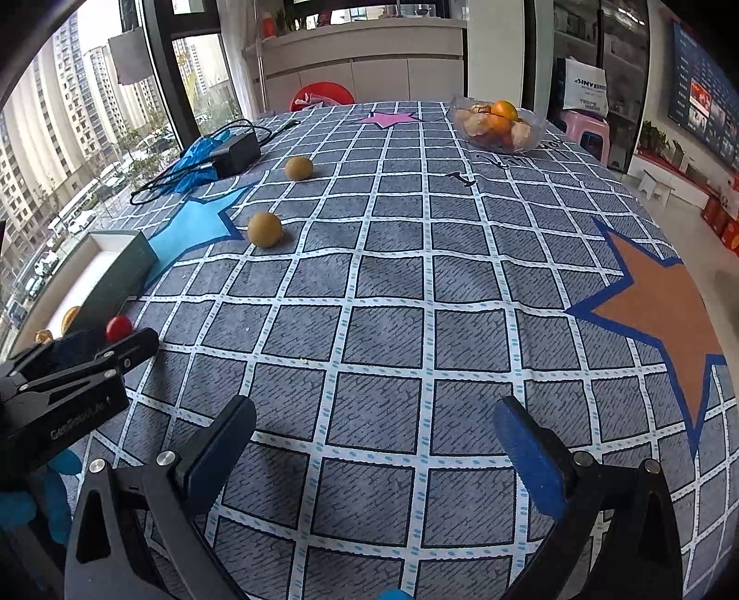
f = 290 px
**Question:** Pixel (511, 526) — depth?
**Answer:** 7.8 cm

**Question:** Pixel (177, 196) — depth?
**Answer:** 29.8 cm

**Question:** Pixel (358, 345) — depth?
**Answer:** 13.6 cm

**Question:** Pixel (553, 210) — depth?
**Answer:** 19.4 cm

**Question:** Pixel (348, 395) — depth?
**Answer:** 12.1 cm

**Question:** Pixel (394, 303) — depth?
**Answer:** 14.9 cm

